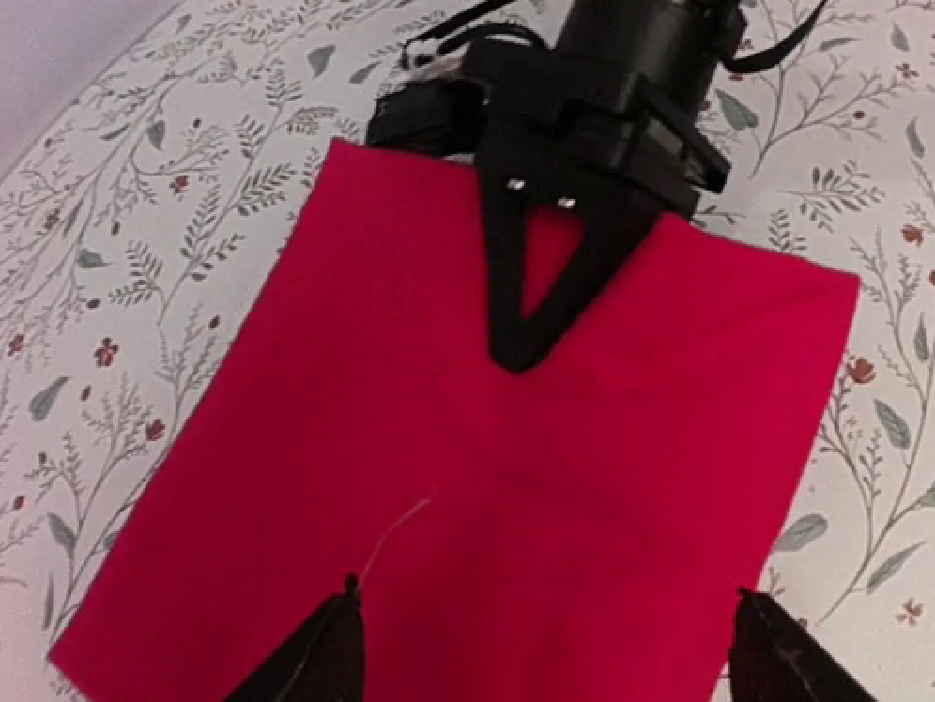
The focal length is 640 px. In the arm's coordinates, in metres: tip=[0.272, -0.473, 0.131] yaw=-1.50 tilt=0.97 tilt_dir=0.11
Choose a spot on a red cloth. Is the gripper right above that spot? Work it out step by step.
Red cloth: at (528, 601)
Spot straight below the gripper: (569, 633)
Gap right in the image ~ -0.011 m
Gap up in the image ~ 0.010 m
Image right, in the arm's axes = (cos(yaw), sin(yaw)) = (cos(-1.50), sin(-1.50)) = (0.071, -0.997)
Image up, in the arm's axes = (-sin(yaw), cos(yaw)) = (0.997, 0.071)
Move = gap right * image right + gap up * image up = -0.011 * (0.071, -0.997) + 0.010 * (0.997, 0.071) = (0.009, 0.012) m
Goal = tip + move = (0.272, -0.473) + (0.009, 0.012) = (0.281, -0.461) m
Length of the move = sqrt(0.009**2 + 0.012**2) = 0.015 m
Lined up (within 0.02 m)? 0.015 < 0.02, so yes
